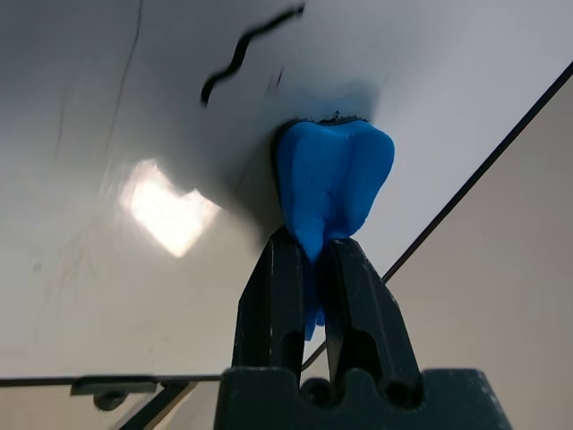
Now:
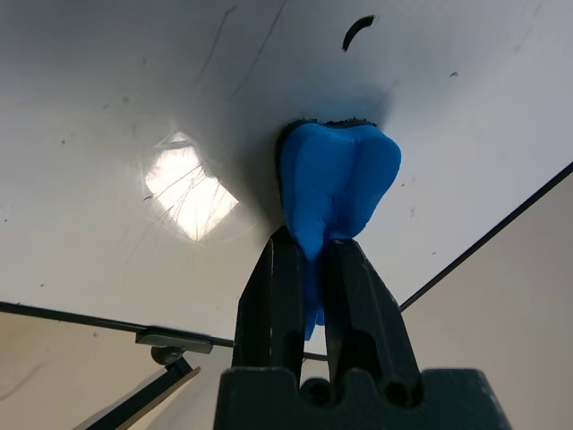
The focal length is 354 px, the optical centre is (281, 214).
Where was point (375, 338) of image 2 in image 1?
on the gripper
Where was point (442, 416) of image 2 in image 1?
on the gripper
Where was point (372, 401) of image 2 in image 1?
on the gripper
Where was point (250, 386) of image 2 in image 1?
on the gripper
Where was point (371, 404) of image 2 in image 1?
on the gripper
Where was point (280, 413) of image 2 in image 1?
on the gripper
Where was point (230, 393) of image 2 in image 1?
on the gripper
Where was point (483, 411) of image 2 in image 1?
on the gripper
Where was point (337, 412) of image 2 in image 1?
on the gripper
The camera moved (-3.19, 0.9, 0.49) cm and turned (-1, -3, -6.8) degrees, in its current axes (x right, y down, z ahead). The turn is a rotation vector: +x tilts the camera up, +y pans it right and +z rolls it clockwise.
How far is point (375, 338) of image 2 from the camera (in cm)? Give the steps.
Same point in image 1: it moves with the camera, so can't triangulate
Depth by eye: about 7.9 cm
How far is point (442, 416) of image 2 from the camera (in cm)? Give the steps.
Same point in image 1: it moves with the camera, so can't triangulate
Depth by eye: about 5.9 cm
